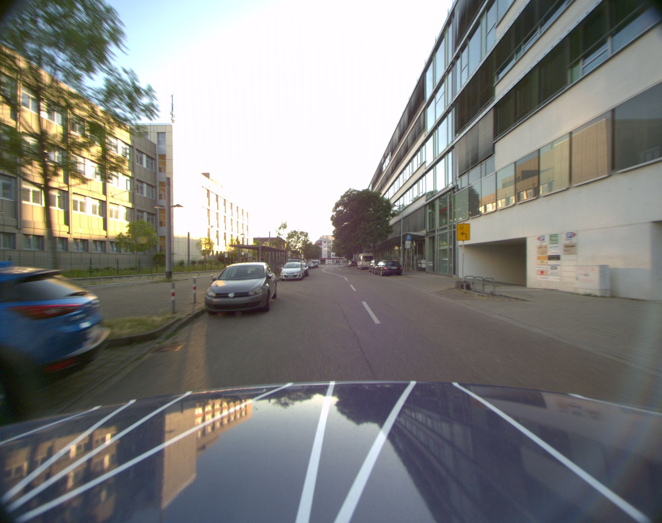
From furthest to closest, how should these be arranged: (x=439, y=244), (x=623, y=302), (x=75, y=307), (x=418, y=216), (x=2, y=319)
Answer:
1. (x=418, y=216)
2. (x=439, y=244)
3. (x=623, y=302)
4. (x=75, y=307)
5. (x=2, y=319)

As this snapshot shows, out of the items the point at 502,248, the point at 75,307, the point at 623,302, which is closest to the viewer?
the point at 75,307

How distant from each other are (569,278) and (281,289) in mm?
13027

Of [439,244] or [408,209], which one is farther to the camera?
[408,209]

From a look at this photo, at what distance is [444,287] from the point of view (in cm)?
1255

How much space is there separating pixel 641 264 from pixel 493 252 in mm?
10858

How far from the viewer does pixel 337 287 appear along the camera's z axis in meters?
13.8

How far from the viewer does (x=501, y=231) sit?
13105 millimetres

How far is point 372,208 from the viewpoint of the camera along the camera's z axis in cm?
2848

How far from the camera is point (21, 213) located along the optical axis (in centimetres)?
2300

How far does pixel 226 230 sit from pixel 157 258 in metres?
32.3

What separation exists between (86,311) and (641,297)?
13139 mm

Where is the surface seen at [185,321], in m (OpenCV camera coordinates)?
(-3.83, 1.59, 6.32)

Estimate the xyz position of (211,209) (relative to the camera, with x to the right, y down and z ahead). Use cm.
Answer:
(-2912, -1276, 5847)

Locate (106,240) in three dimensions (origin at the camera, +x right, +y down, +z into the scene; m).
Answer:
(-29.51, -2.81, 31.61)

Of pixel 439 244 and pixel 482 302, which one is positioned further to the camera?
pixel 439 244

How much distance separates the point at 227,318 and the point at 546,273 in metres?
12.8

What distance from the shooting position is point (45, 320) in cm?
250

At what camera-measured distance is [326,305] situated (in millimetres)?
8382

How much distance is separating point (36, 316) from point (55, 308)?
0.94ft

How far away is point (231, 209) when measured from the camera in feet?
233

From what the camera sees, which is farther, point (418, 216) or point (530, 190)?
point (418, 216)

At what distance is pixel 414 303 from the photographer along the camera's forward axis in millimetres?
8520
